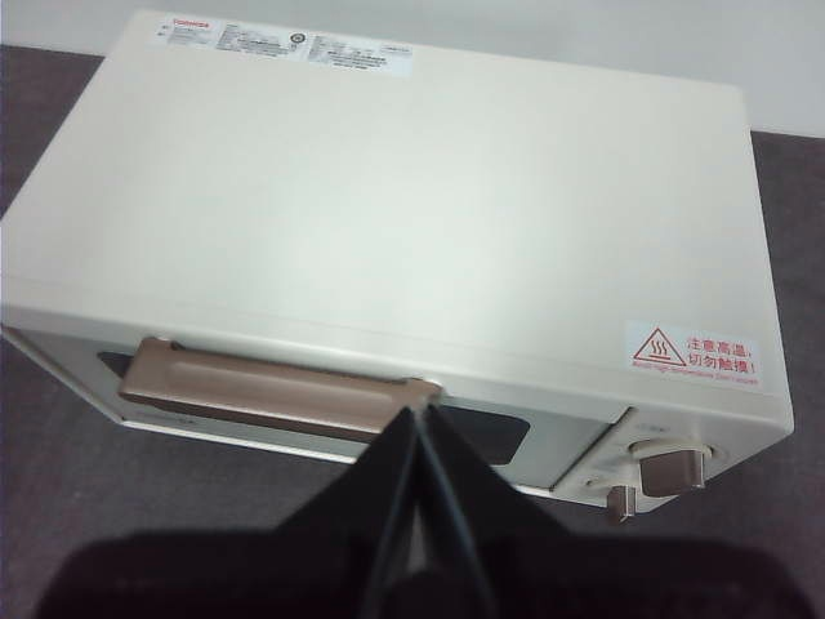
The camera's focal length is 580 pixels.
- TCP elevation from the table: 12 inches
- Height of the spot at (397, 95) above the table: 8 inches
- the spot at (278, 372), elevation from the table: 7 inches
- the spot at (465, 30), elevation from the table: 3 inches
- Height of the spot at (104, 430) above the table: 0 inches
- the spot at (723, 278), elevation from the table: 8 inches
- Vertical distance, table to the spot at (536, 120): 8 inches
